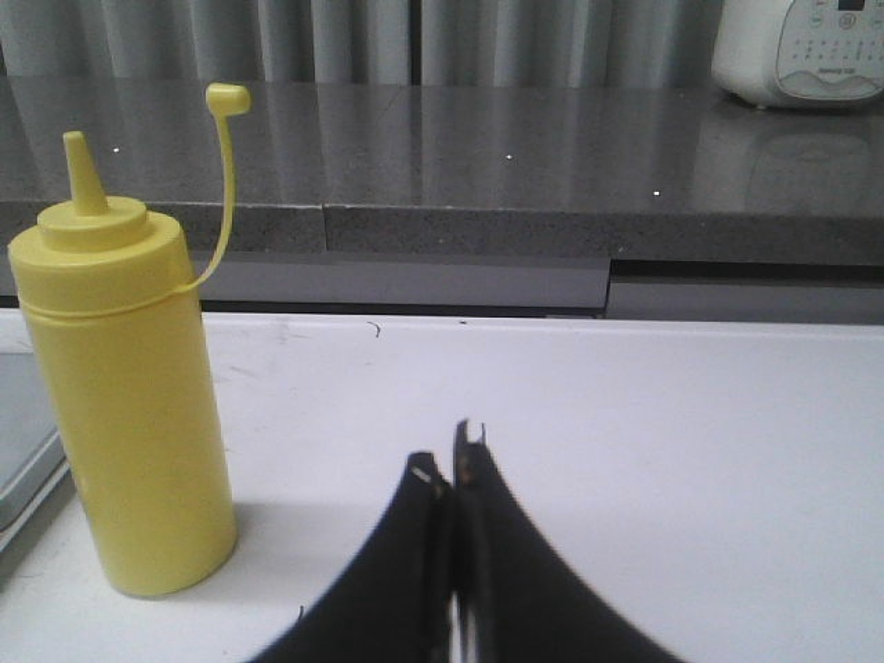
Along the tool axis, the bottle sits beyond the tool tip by 13 cm.
